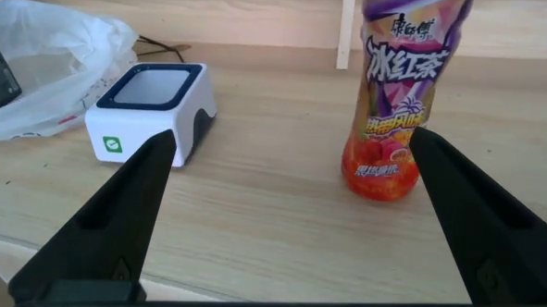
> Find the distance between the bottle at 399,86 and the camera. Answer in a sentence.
In camera coordinates, the bottle at 399,86 has a depth of 200 mm.
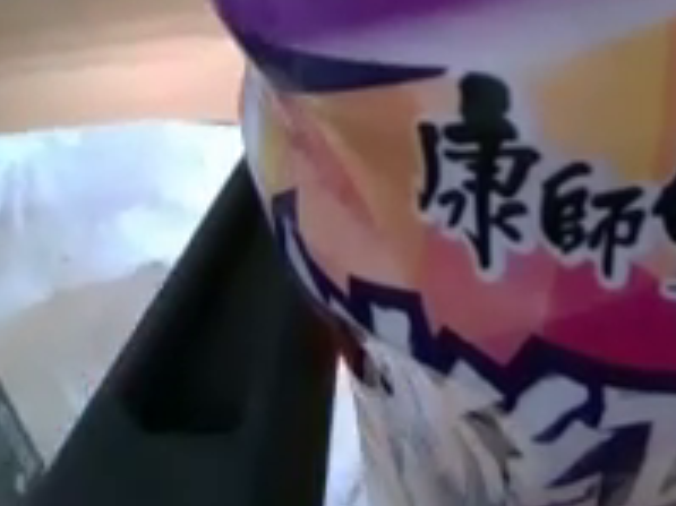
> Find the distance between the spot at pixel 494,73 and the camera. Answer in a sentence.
In camera coordinates, the spot at pixel 494,73 has a depth of 65 mm.
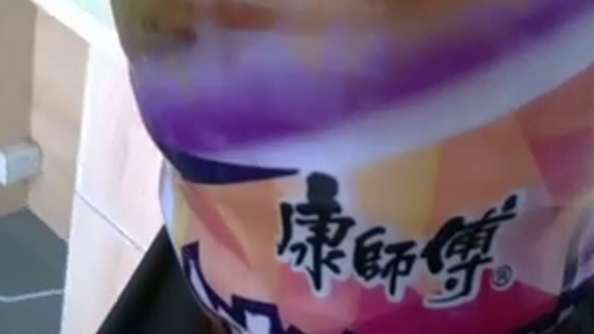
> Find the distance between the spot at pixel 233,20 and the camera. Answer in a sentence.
In camera coordinates, the spot at pixel 233,20 has a depth of 63 mm.
